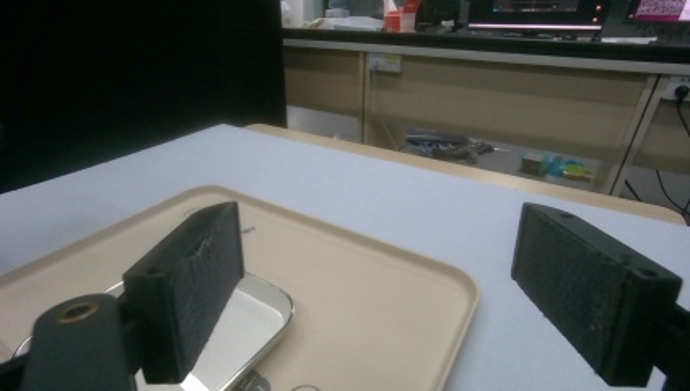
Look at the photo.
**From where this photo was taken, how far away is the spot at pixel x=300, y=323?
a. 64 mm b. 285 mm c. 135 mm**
b

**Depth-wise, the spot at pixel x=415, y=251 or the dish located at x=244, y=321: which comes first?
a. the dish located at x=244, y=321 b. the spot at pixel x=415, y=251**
a

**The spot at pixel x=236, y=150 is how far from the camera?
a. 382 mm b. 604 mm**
b

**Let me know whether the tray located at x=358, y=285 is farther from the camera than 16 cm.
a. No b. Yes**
b

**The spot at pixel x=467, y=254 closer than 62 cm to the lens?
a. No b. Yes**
b

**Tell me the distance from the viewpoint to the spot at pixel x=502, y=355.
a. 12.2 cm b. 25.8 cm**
b

